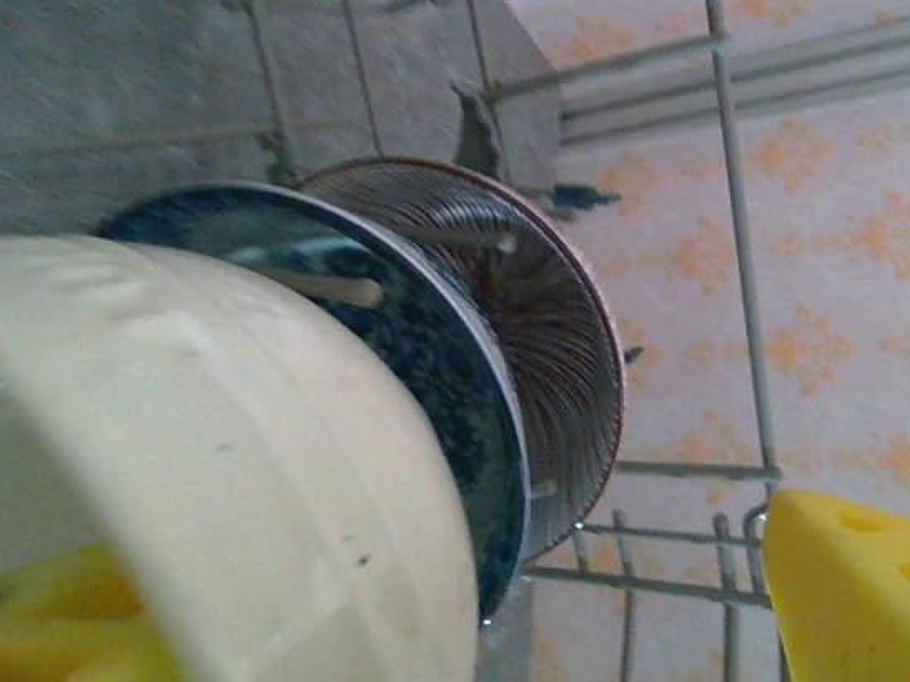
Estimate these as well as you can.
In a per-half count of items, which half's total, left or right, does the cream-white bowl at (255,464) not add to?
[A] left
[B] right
[B]
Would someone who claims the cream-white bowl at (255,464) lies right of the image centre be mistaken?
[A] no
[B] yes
[B]
